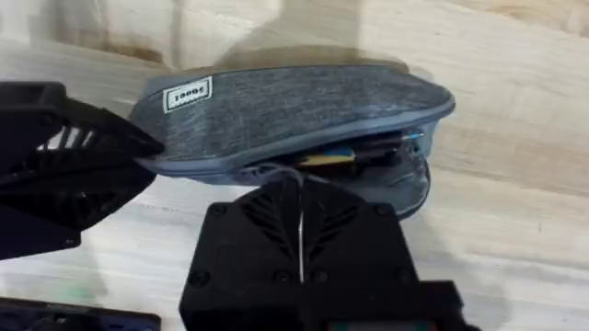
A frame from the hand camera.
Tell me the distance from the viewpoint to the spot at pixel (x=166, y=268).
(1) 175 millimetres (2) 360 millimetres (3) 42 millimetres (4) 85 millimetres
(2) 360 millimetres
If you measured from the camera, how much farther would the spot at pixel (x=103, y=266) be than the spot at pixel (x=516, y=135)?
(1) 49 millimetres (2) 91 millimetres
(1) 49 millimetres
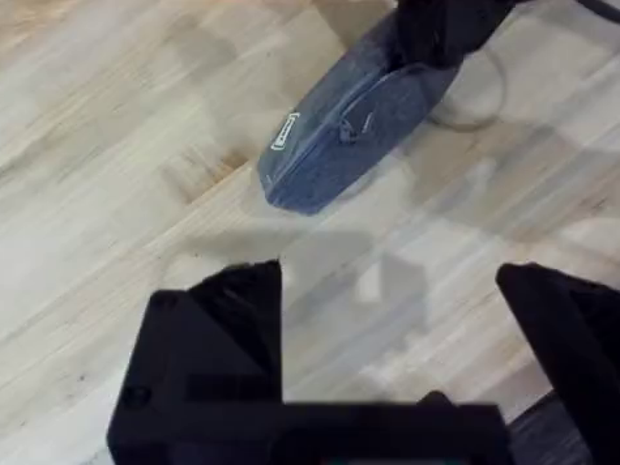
Tell me the distance from the viewpoint to the spot at pixel (x=367, y=238).
(1) 239 millimetres (2) 475 millimetres
(2) 475 millimetres
